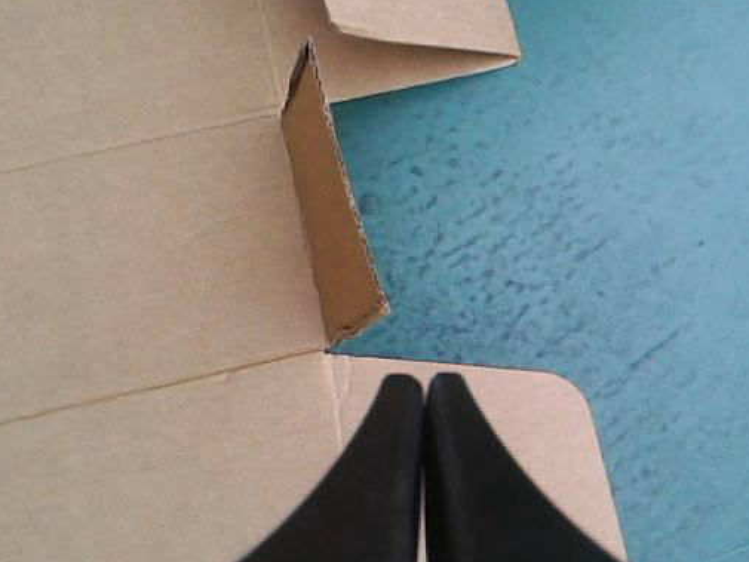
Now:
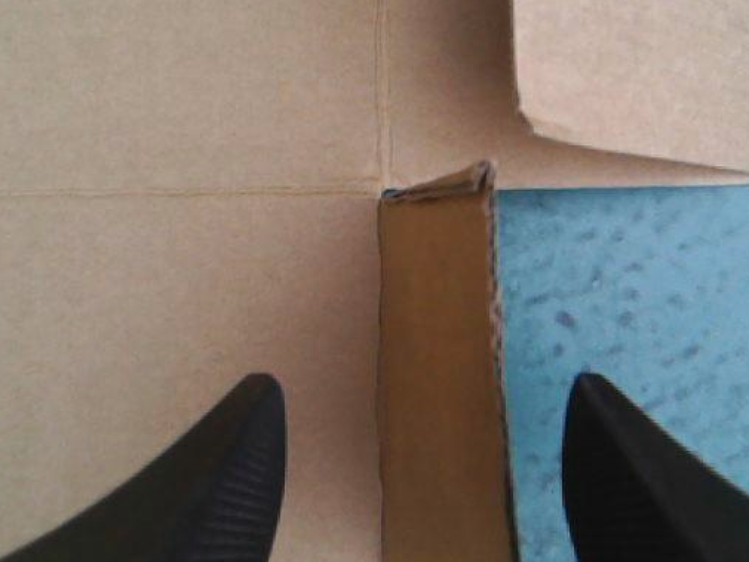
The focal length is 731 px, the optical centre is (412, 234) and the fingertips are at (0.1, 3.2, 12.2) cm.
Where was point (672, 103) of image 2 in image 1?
[435, 13]
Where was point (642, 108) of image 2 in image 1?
[414, 17]
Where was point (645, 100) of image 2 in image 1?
[415, 12]
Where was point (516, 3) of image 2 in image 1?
out of view
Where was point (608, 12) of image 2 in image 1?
out of view
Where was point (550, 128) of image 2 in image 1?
[352, 30]
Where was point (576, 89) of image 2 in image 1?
[366, 9]
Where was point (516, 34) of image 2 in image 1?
out of view
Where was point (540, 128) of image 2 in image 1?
[345, 29]
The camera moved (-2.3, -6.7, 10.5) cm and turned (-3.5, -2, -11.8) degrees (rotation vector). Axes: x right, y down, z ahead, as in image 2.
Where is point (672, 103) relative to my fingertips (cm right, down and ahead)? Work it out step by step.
Match in image 1: (435, 13)
Lens distortion: small
With the camera's turn undone = (435, 13) rotated by (3.5, 2, 11.8) degrees = (512, -25)
Shift in x = 512 - 672 = -160 px
Pixels from centre = 512 - 412 = 100 px
Depth = (focal length * move right - pixels from centre * move ahead) / shift = (731 * (-2.3) - 100 * 10.5) / (-160) = (-1681.3 - 1050) / (-160) = -2731.3 / (-160) = 17.1 cm
Right of the camera = (x - centre x) * depth / focal length = (672 - 412) * 17.1 / 731 = 6.1 cm
Down from the camera = (y - centre y) * depth / focal length = (103 - 234) * 17.1 / 731 = -3.1 cm
From the fingertips = (right, down, depth) - fingertips = (6.1, -3.1, 17.1) - (0.1, 3.2, 12.2) = (6.0, -6.3, 4.9) cm
Is that point where the fingertips would close? no
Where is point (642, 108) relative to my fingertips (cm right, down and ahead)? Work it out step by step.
Match in image 1: (414, 17)
Lens distortion: small
With the camera's turn undone = (414, 17) rotated by (3.5, 2, 11.8) degrees = (490, -25)
Shift in x = 490 - 642 = -152 px
Pixels from centre = 490 - 412 = 78 px
Depth = (focal length * move right - pixels from centre * move ahead) / shift = (731 * (-2.3) - 78 * 10.5) / (-152) = (-1681.3 - 819) / (-152) = -2500.3 / (-152) = 16.4 cm
Right of the camera = (x - centre x) * depth / focal length = (642 - 412) * 16.4 / 731 = 5.2 cm
Down from the camera = (y - centre y) * depth / focal length = (108 - 234) * 16.4 / 731 = -2.8 cm
From the fingertips = (right, down, depth) - fingertips = (5.2, -2.8, 16.4) - (0.1, 3.2, 12.2) = (5.1, -6.0, 4.2) cm
Is that point where the fingertips would close? no
